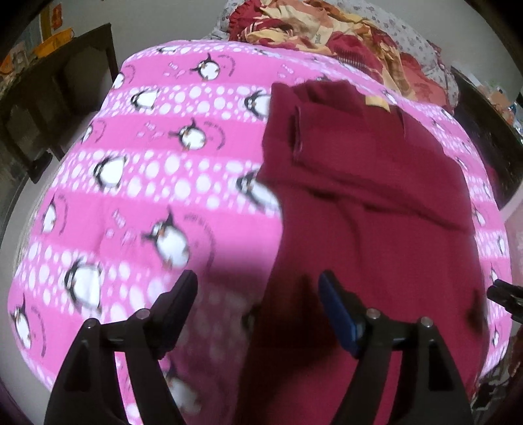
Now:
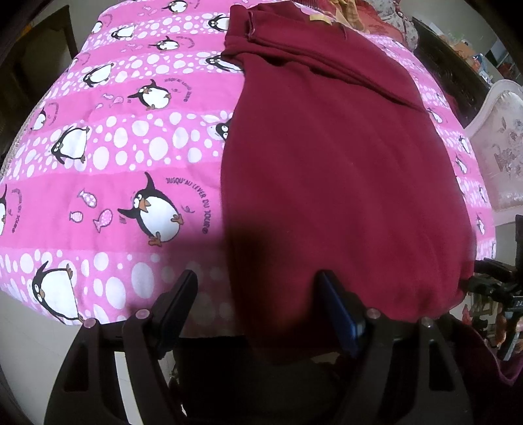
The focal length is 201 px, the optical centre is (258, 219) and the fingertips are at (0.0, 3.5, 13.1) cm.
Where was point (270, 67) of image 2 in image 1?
[315, 205]
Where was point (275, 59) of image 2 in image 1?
[322, 193]
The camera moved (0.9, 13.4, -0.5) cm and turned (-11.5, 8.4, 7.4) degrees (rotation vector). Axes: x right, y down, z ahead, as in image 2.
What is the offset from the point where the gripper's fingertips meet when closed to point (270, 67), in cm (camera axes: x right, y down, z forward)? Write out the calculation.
In image 1: (315, 205)
Lens distortion: too large to triangulate
Estimated depth ≈ 19.2 cm
Right of the camera ≈ 1.5 cm
Down from the camera ≈ -18.3 cm
From the fingertips = (right, down, depth) − fingertips = (1.5, -18.3, 19.2) − (0.0, 3.5, 13.1) = (1.5, -21.8, 6.1) cm
Between the fingers? no
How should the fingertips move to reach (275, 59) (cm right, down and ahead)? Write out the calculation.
In image 1: (322, 193)
Lens distortion: too large to triangulate
Estimated depth ≈ 19.7 cm
Right of the camera ≈ 2.1 cm
Down from the camera ≈ -20.5 cm
From the fingertips = (right, down, depth) − fingertips = (2.1, -20.5, 19.7) − (0.0, 3.5, 13.1) = (2.1, -24.0, 6.6) cm
Between the fingers? no
